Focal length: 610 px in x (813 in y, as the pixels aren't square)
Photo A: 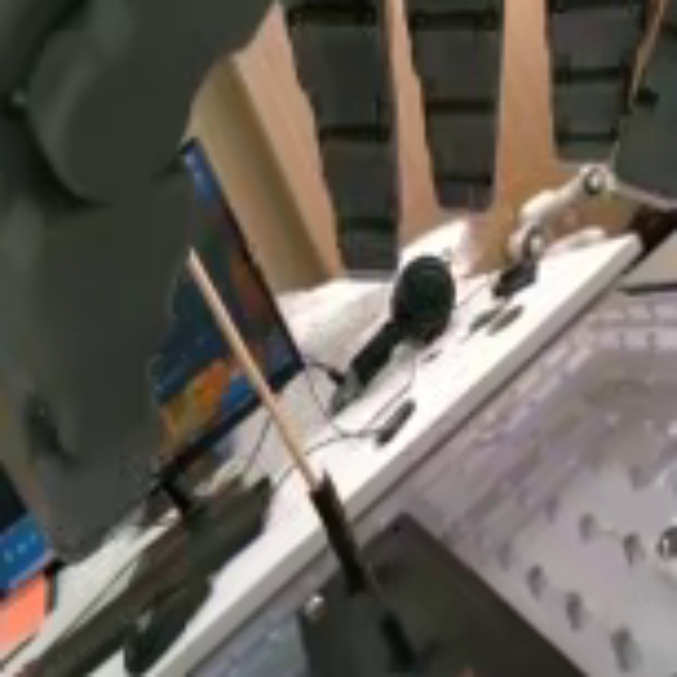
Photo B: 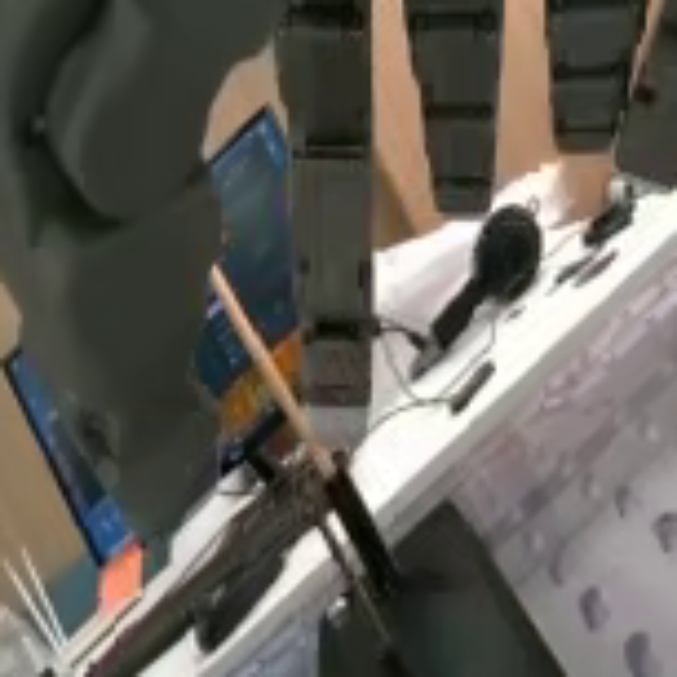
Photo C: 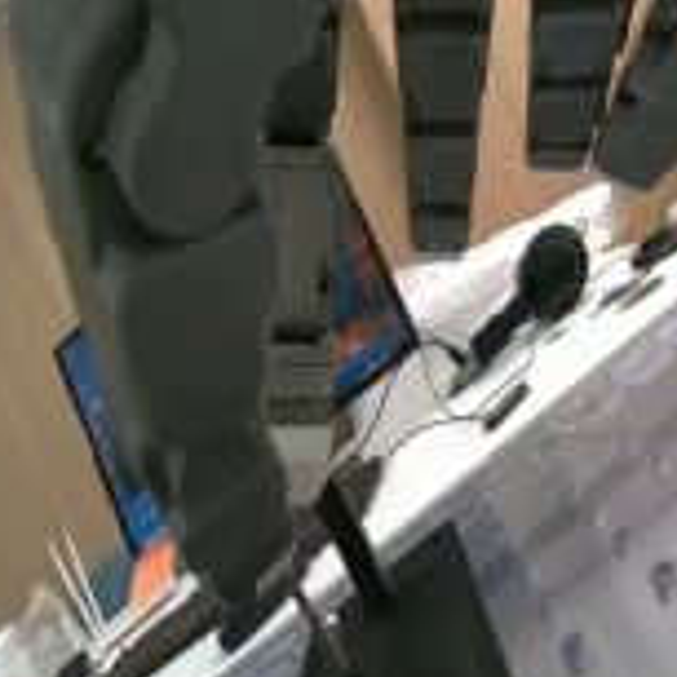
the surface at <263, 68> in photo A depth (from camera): 250.3 cm
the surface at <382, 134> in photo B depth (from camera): 243.5 cm
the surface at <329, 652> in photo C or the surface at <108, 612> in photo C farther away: the surface at <108, 612> in photo C
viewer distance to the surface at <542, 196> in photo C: 235.8 cm
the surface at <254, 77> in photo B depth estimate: 260.2 cm
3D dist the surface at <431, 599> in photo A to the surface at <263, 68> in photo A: 246.1 cm
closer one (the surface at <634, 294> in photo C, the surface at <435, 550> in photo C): the surface at <435, 550> in photo C
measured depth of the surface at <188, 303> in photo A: 98.2 cm
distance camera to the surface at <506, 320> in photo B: 82.1 cm
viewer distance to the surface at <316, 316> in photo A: 104.8 cm
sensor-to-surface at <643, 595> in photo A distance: 16.8 cm
